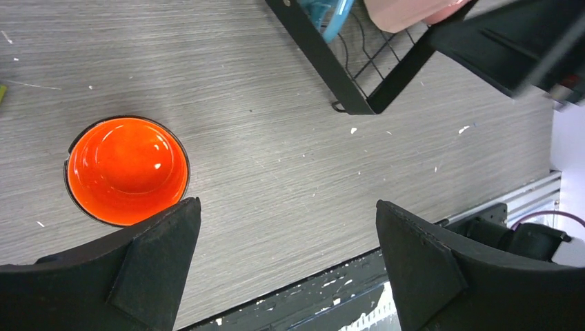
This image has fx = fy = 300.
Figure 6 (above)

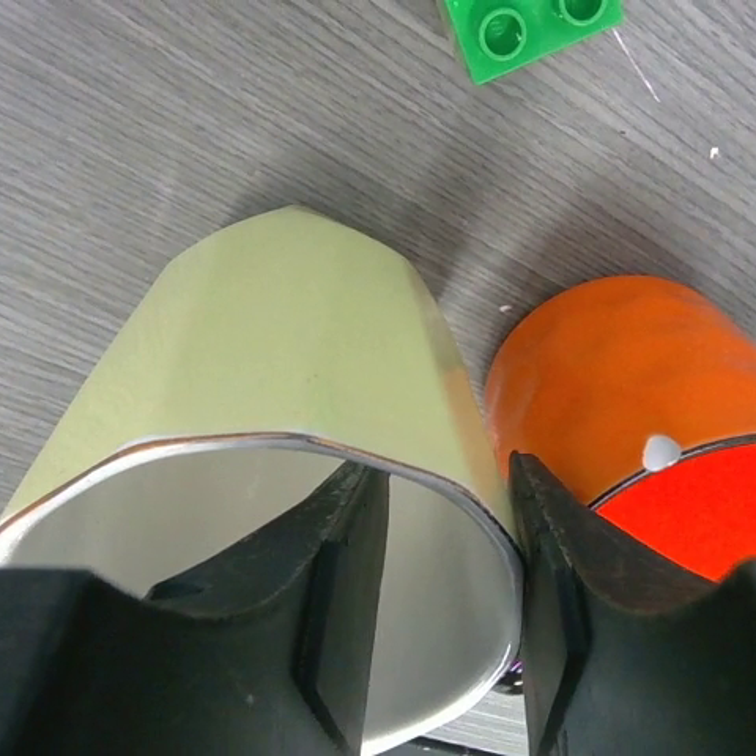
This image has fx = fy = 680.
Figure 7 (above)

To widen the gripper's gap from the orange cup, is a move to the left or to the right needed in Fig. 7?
left
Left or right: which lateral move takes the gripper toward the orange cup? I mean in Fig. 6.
left
